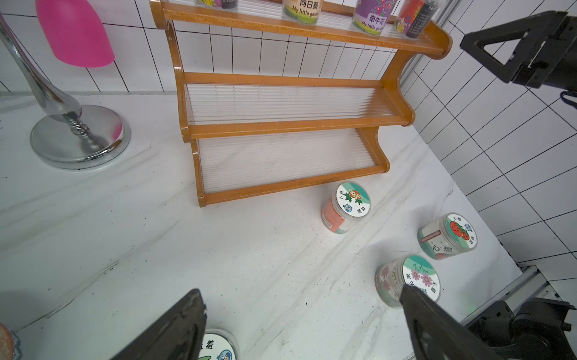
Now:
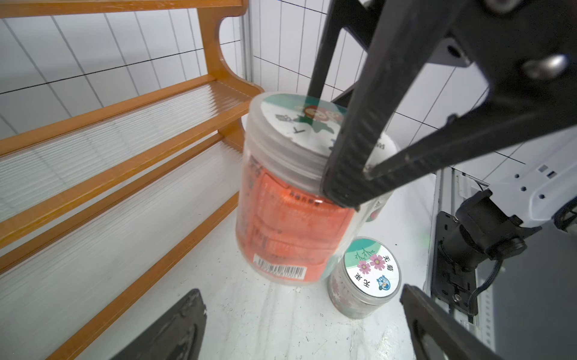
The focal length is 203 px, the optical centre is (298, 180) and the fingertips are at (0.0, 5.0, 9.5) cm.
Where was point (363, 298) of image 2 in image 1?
[401, 291]
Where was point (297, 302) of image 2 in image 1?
[353, 262]
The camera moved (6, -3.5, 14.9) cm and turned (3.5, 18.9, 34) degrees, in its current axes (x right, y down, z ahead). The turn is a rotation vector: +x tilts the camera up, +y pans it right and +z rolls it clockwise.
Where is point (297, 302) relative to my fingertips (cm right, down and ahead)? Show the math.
In image 1: (353, 262)
Lens distortion: small
Corrected for the turn = (353, 262) rotated by (-3.5, -18.9, -34) degrees = (327, 246)
Shift in y = 246 − 302 = -56 px
Pixels from centre = 246 − 180 = 66 px
Depth = (focal length × move down − pixels from centre × move ahead) / shift = (203 × (-3.5) − 66 × 14.9) / (-56) = (-710.5 − 983.4) / (-56) = -1693.9 / (-56) = 30.2 cm
Right of the camera ≈ -0.2 cm
Down from the camera ≈ 17.0 cm
From the fingertips = (right, down, depth) − fingertips = (-0.2, 17.0, 30.2) − (0.0, 5.0, 9.5) = (-0.2, 12.0, 20.7) cm
Would the fingertips close on that exact spot? no
